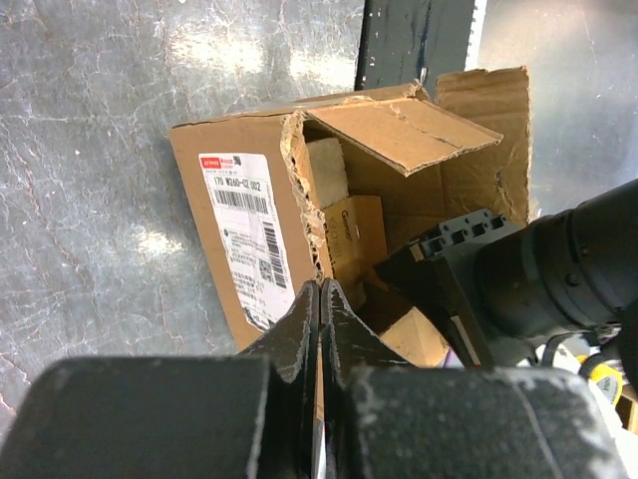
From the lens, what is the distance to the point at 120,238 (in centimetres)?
30.7

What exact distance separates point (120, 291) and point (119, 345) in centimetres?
4.8

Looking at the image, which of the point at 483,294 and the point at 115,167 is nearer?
the point at 483,294

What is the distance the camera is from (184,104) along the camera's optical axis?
0.30 meters

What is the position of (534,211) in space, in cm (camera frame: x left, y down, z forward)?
(-26.1, -3.7, 48.2)

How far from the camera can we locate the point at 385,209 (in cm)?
31.2

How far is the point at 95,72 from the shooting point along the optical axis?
27.4 centimetres

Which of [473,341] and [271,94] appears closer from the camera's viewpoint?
[473,341]

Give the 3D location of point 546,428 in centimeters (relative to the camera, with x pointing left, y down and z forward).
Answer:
(-1.7, 1.5, 3.0)

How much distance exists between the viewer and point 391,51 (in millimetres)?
360

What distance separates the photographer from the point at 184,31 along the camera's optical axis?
290mm

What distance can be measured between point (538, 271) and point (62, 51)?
0.32 metres

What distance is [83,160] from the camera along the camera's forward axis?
28.4 centimetres

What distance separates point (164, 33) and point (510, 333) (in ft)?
1.00

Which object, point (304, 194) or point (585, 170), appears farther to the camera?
point (585, 170)

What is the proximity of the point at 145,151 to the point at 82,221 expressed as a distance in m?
0.07

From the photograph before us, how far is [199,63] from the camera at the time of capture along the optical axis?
0.984ft
